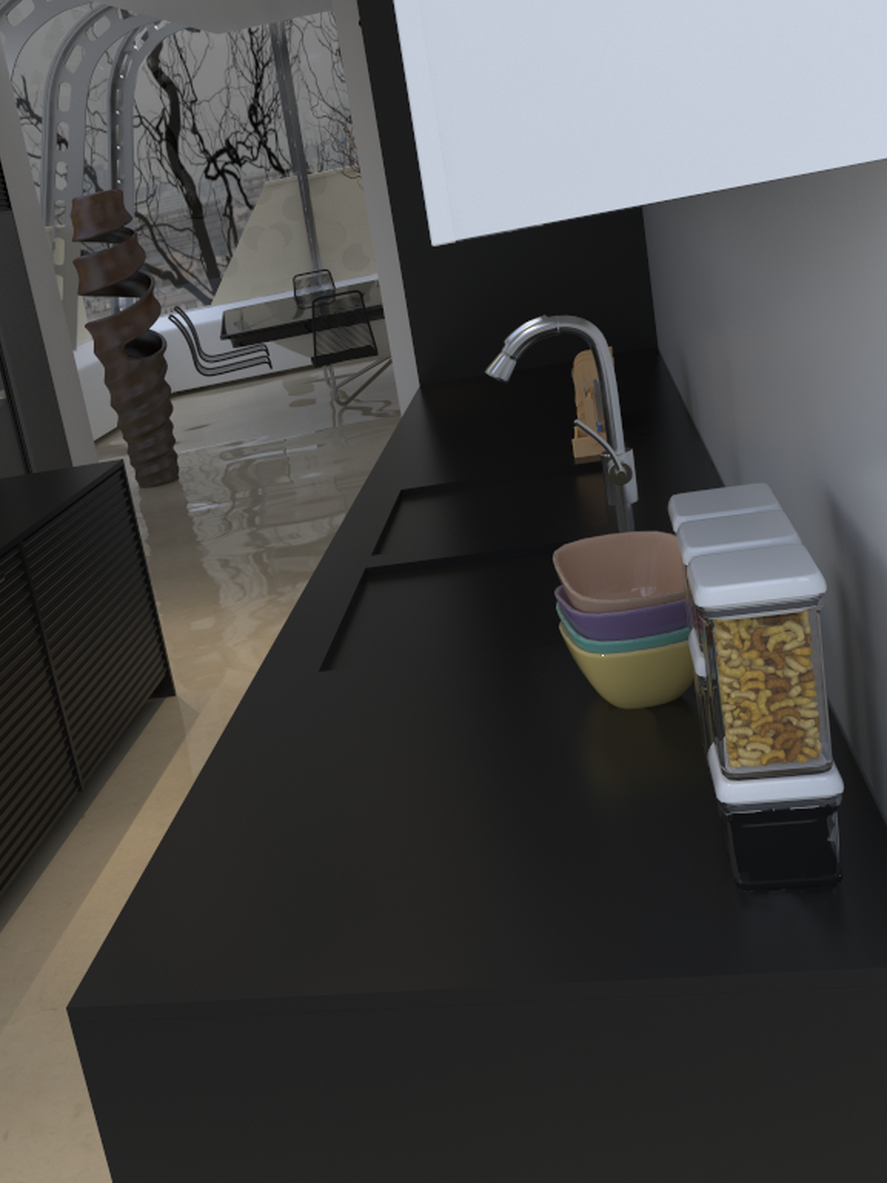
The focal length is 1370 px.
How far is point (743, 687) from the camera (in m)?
1.375
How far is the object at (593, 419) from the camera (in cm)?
331.2
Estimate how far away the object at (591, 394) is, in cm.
353.1
